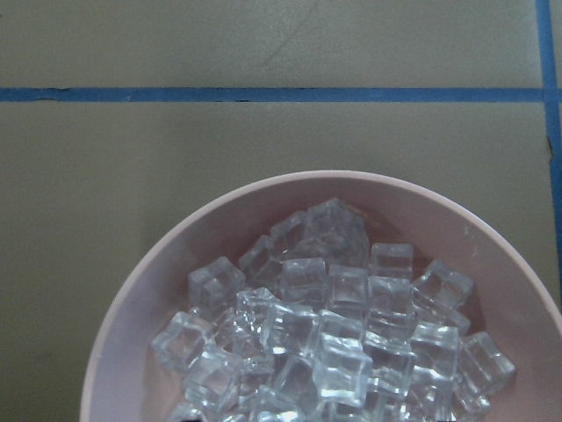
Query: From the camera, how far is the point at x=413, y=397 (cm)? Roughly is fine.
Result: Somewhere near 20 cm.
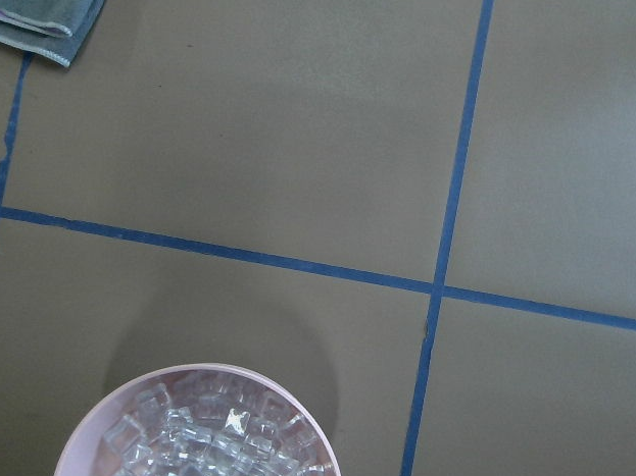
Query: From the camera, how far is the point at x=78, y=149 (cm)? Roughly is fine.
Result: Somewhere near 42 cm.
